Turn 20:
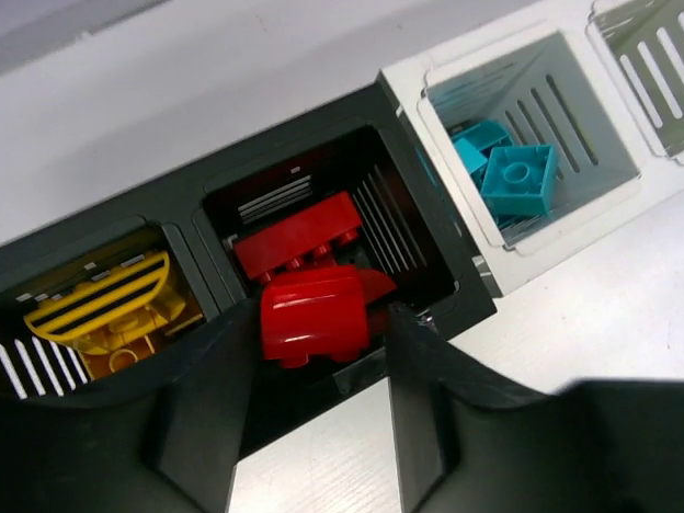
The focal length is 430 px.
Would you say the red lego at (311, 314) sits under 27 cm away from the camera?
Yes
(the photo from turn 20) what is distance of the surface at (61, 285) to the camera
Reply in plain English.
16.6 cm from the camera.
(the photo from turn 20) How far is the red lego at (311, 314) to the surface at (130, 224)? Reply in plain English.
Looks like 7.4 cm.
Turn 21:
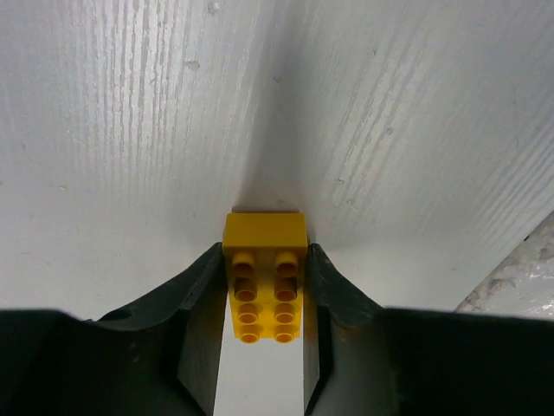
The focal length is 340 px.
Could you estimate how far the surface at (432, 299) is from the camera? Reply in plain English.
Roughly 17.2 cm.
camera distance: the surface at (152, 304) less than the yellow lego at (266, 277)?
Yes
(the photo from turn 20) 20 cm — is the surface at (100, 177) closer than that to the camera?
No
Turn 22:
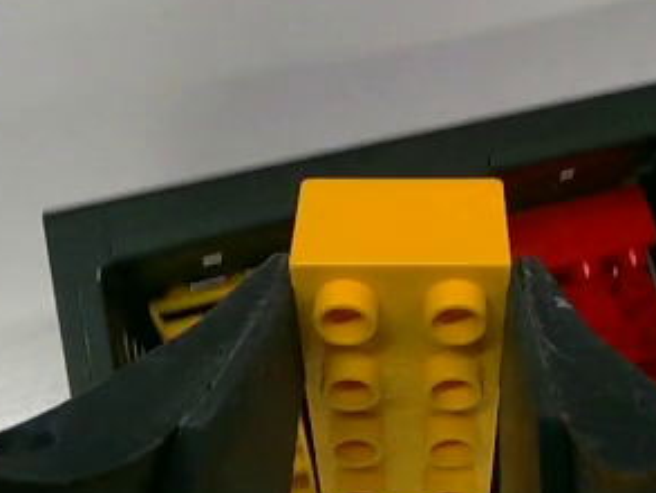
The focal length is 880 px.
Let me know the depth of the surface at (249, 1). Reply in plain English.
Roughly 36.6 cm.
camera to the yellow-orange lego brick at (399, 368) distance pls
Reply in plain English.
Estimated at 14.1 cm.
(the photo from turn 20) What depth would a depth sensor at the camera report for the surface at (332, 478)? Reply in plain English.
27.9 cm from the camera.
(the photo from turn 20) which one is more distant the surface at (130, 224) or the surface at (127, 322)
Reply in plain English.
The surface at (127, 322) is more distant.
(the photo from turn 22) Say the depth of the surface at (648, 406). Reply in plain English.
It's about 8.4 cm away.
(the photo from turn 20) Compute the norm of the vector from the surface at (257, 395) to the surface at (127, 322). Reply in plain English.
My estimate is 7.9 cm.
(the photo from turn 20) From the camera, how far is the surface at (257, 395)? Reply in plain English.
I'd say 15.4 cm.
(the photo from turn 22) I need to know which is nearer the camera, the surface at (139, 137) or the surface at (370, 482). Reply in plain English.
The surface at (370, 482) is in front.
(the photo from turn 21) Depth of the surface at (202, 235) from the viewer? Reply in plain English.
Its depth is about 14.8 cm.
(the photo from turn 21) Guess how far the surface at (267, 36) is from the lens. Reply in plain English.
Roughly 9.8 cm from the viewpoint.
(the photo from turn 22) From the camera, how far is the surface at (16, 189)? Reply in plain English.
Close to 34.3 cm.
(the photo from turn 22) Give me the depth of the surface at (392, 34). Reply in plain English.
I'd say 36.4 cm.
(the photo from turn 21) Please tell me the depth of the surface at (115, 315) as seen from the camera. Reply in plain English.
It's about 7.3 cm away.
